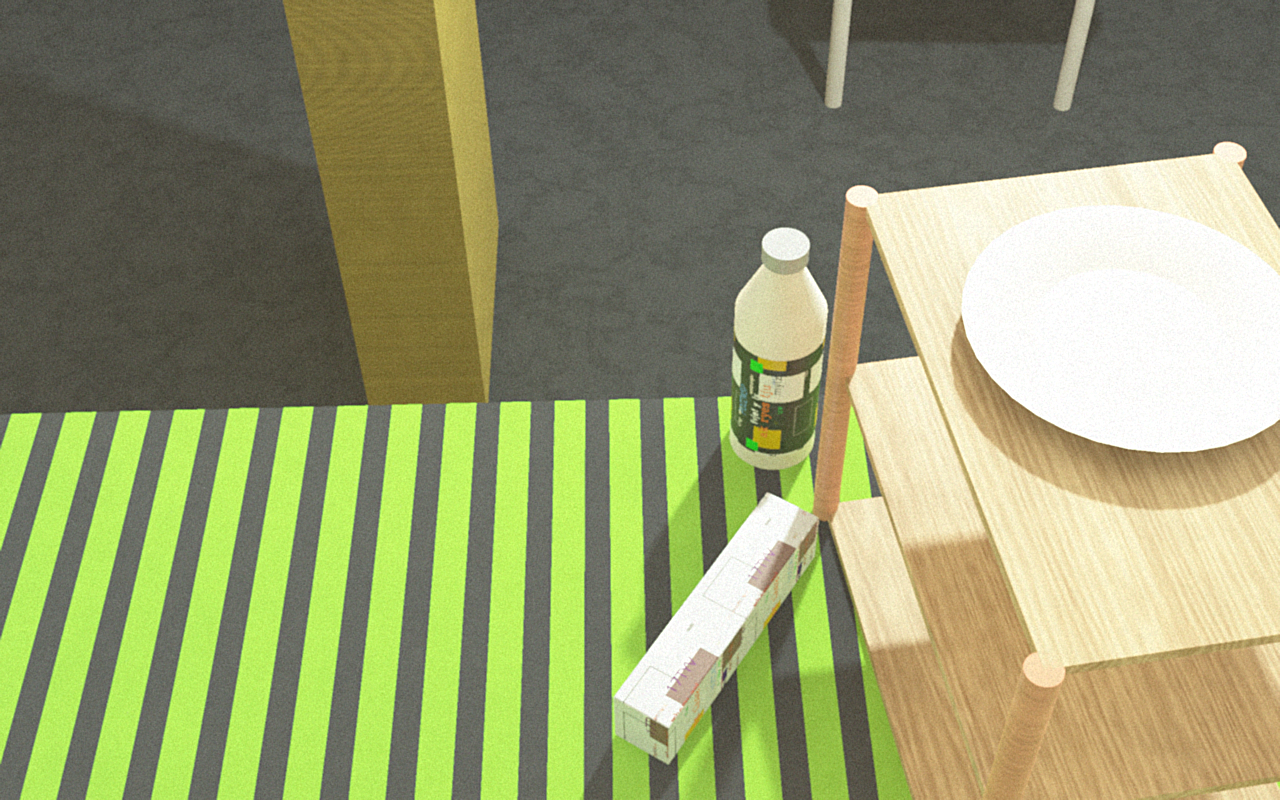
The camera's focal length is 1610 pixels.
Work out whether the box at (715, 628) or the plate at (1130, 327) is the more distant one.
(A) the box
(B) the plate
A
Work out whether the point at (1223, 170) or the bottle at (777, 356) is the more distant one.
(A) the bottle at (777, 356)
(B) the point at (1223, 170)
A
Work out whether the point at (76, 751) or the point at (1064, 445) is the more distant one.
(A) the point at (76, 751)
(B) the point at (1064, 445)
A
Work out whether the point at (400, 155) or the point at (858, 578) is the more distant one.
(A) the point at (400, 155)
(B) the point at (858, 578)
A
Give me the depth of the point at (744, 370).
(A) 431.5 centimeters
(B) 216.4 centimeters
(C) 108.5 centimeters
C
